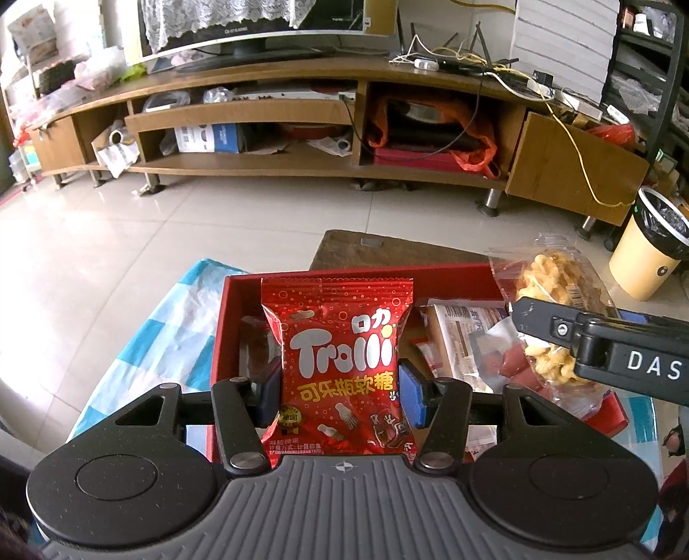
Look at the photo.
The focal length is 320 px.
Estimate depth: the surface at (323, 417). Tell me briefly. 129 mm.
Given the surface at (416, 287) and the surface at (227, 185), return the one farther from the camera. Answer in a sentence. The surface at (227, 185) is deeper.
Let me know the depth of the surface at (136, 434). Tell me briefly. 60 mm, roughly.
